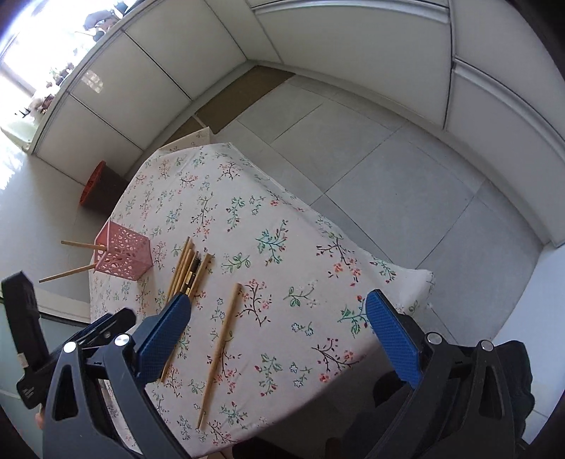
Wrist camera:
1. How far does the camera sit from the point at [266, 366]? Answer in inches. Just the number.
8.3
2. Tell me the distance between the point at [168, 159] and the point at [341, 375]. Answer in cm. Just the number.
52.1
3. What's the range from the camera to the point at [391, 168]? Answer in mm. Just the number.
497
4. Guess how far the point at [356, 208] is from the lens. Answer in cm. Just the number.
50.5
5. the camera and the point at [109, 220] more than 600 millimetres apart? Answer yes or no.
No.
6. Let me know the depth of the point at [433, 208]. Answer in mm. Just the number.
420
